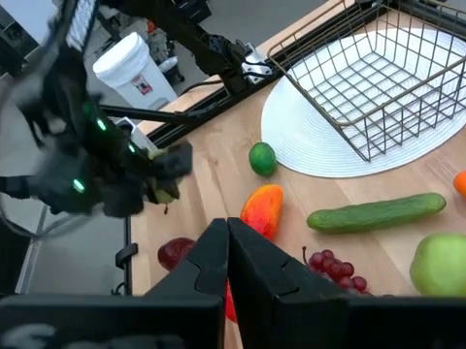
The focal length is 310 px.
The straight-line distance between the gripper tips and the dark-red fruit at 175,250 is 16.8 in.
The fingertips would come level with the green pear at 452,270 after a forward move of 6.3 in.
Pointing the fingers straight at the green pear at 452,270 calls for a shift of 9.7 in right and 5.5 in down.
